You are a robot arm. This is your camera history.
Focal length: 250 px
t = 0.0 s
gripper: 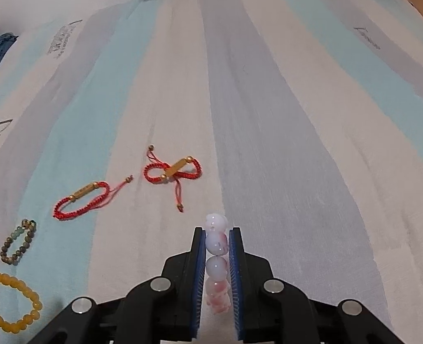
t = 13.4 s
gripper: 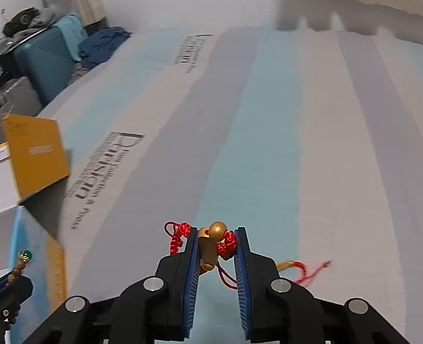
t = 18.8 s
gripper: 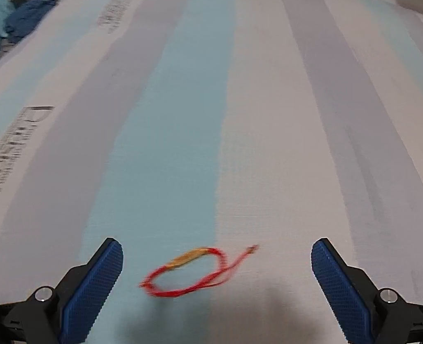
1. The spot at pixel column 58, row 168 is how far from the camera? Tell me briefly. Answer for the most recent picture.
Maybe 32.1 centimeters.
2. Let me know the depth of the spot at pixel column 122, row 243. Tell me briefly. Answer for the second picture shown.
Roughly 35.3 centimeters.
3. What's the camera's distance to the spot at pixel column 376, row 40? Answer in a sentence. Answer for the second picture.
Its depth is about 74.3 centimeters.
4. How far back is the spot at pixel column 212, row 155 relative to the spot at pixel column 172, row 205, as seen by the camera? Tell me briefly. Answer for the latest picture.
Looks like 4.2 centimeters.
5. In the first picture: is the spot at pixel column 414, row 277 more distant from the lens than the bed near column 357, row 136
no
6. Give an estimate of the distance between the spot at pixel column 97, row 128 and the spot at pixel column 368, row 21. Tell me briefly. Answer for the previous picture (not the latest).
Roughly 110.5 centimeters in a straight line.
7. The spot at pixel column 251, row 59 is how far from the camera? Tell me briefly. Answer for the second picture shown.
About 75.2 centimeters.
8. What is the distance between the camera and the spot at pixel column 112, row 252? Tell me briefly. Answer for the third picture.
Somewhere near 10.4 centimeters.
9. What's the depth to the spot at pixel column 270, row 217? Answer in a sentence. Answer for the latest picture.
The camera is 26.3 centimeters from the spot at pixel column 270, row 217.
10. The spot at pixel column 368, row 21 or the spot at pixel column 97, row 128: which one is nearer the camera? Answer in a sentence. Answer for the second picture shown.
That's the spot at pixel column 97, row 128.
